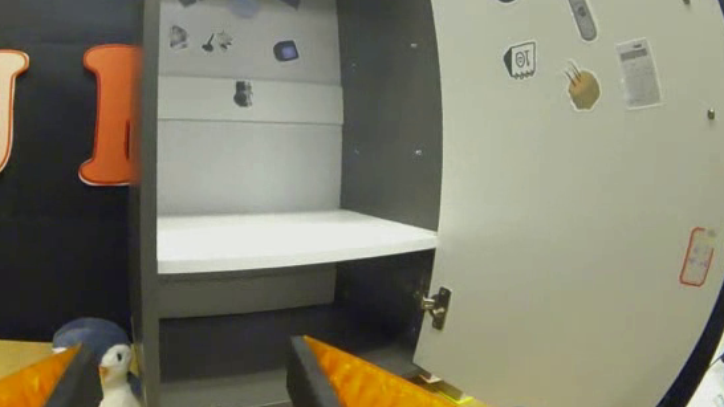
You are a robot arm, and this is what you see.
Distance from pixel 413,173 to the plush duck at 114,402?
Approximately 523 mm.
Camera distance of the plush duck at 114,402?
Approximately 421 mm.
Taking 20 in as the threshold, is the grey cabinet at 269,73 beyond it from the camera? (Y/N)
Y.
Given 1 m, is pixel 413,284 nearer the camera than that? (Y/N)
Y.
